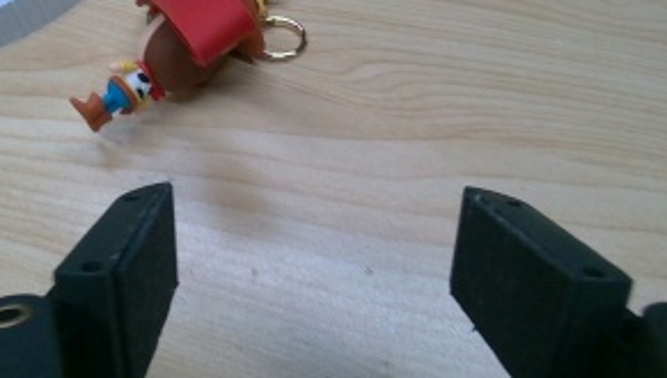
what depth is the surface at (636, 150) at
Estimated at 0.184m.

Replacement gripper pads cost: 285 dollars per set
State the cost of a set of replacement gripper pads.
A set of replacement gripper pads costs 285 dollars.

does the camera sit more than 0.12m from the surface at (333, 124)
Yes.

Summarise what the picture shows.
A dark two-fingered gripper is held over a light wooden surface, with a red and brown toy figure with a metal ring lying near the top left.

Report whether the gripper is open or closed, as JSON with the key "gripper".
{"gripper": "open"}

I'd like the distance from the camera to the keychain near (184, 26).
I'd estimate 0.134m.

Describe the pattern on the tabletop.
Light wood grain

